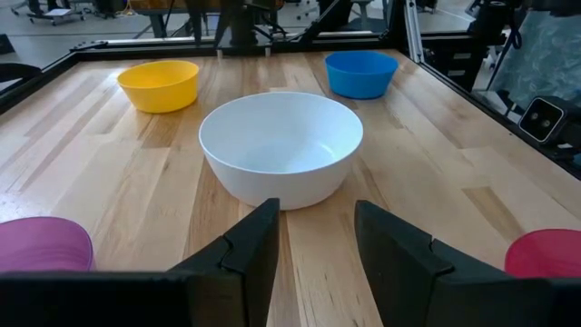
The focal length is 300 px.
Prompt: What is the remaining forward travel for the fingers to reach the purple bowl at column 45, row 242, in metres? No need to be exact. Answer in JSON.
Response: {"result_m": 0.09}

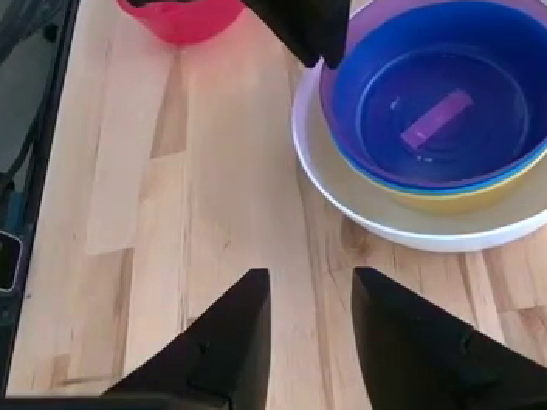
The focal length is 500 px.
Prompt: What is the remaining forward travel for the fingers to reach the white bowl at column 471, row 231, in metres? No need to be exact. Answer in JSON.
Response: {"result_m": 0.11}

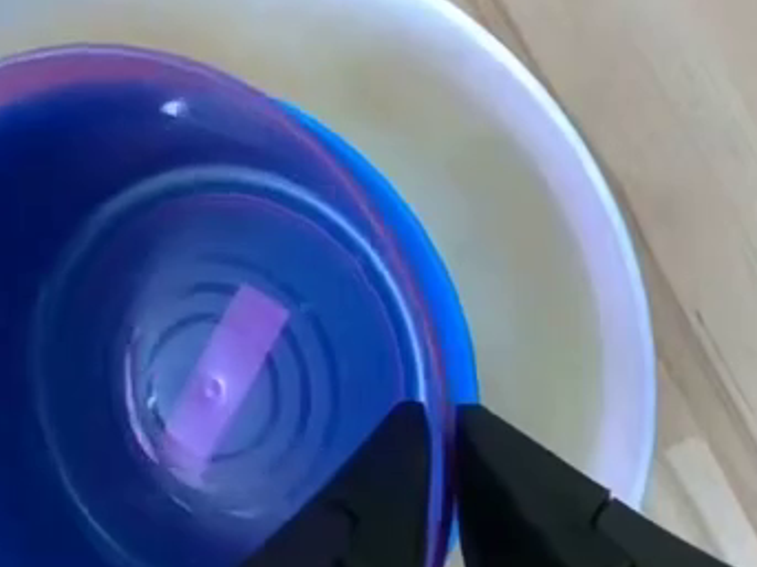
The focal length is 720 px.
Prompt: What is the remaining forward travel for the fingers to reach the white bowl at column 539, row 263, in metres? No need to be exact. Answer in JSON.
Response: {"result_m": 0.06}

